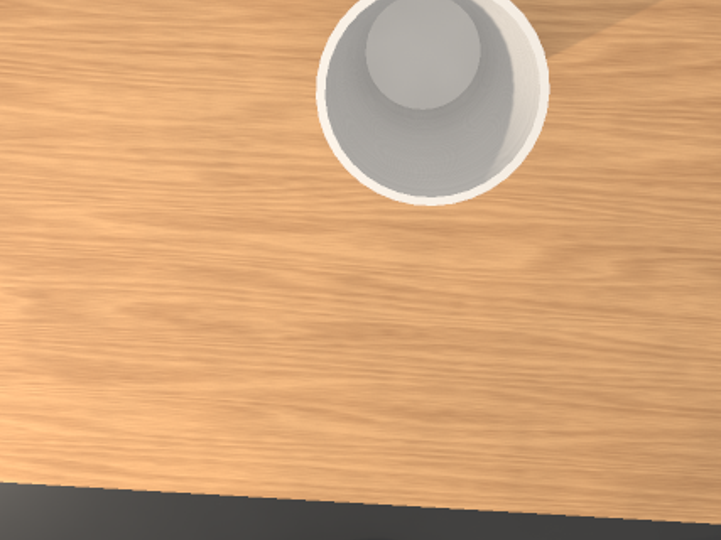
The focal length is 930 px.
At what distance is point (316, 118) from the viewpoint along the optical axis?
39.7cm

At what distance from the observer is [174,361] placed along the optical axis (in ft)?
1.454

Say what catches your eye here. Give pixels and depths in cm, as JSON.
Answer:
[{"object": "cup", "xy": [433, 88], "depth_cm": 38.7}]

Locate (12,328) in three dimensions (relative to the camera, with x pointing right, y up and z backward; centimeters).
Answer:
(-16.3, -2.7, -43.9)

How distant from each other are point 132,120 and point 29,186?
0.057 meters

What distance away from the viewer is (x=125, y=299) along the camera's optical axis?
0.432m

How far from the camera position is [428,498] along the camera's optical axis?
18.45 inches

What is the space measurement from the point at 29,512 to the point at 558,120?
32.6 centimetres

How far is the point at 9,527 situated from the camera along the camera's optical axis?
0.483 metres

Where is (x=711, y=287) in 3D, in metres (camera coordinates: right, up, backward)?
(0.159, -0.008, -0.422)

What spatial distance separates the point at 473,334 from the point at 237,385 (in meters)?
0.115

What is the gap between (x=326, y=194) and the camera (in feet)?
1.345

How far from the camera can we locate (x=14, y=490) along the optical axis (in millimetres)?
474

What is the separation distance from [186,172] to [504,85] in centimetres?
14.6

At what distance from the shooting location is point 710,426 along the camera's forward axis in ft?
1.472
